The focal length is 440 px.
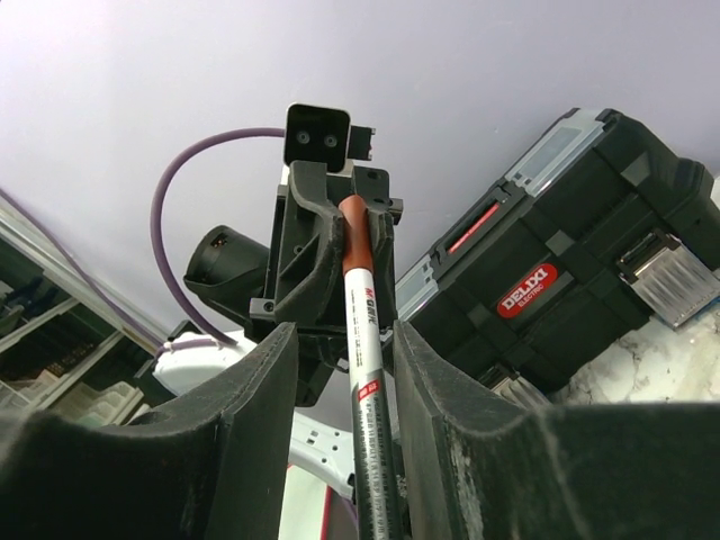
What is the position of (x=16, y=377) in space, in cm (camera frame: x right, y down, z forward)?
(-164.8, 49.9, 207.4)

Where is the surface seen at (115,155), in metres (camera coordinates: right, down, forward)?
(-0.391, -0.184, 0.691)

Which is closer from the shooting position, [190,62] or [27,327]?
[190,62]

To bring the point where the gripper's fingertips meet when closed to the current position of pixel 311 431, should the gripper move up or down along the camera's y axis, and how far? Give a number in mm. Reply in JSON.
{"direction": "down", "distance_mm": 170}

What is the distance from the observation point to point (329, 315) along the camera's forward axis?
0.712 ft

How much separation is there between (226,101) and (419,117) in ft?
0.93

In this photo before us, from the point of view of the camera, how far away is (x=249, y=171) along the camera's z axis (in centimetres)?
68.5

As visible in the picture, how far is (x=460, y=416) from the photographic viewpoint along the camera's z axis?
0.07 m

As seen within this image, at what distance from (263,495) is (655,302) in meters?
0.51

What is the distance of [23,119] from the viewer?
0.68 meters

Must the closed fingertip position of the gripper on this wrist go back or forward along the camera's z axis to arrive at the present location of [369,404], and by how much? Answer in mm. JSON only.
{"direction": "back", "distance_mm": 28}

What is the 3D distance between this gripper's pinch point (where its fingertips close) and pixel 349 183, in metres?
0.14

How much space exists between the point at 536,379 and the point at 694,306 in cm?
18.5

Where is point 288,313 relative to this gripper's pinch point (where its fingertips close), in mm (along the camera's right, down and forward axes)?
(-31, 0, 69)

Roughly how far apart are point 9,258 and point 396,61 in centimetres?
286.7

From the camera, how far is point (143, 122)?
67.0 centimetres

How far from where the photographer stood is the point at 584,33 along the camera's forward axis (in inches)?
22.92

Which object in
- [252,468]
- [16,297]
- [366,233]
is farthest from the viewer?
[16,297]

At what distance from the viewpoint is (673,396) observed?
1.408ft

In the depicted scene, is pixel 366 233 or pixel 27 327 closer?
pixel 366 233

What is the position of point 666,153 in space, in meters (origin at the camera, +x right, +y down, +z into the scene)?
(0.311, -0.122, 0.448)

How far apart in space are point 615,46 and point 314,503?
90.7 centimetres

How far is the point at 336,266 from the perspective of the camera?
0.18 metres

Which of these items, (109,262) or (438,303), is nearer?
(438,303)

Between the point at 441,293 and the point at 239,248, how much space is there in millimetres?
271

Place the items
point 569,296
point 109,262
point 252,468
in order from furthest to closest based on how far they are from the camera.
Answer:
point 109,262, point 569,296, point 252,468

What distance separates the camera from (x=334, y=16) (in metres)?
0.60
